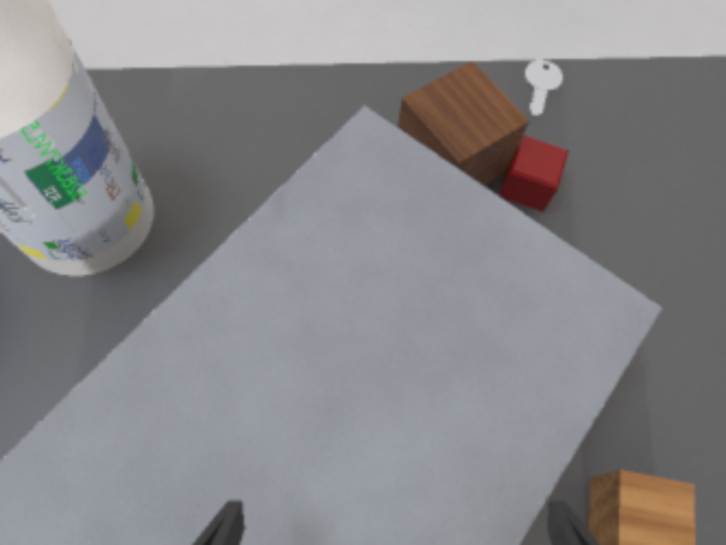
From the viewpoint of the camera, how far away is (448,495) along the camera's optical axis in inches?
6.69

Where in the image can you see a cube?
(465, 123)

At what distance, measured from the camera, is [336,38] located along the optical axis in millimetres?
1261

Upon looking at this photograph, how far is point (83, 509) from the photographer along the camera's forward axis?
0.541 feet

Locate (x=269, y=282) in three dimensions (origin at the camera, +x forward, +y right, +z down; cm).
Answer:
(19.5, -3.0, 0.3)

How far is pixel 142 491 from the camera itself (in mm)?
167

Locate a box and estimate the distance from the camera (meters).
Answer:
(343,445), 0.175 meters

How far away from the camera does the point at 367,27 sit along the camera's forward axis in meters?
1.278

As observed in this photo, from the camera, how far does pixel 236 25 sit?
126.0 centimetres

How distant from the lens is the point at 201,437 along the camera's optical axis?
0.571 ft

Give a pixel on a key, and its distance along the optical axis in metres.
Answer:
(541, 83), 0.324 metres

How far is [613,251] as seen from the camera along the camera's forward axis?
0.940ft

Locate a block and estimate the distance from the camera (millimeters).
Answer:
(644, 517), 210 millimeters

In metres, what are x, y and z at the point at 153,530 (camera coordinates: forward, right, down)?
(0.163, -0.057, 0.070)
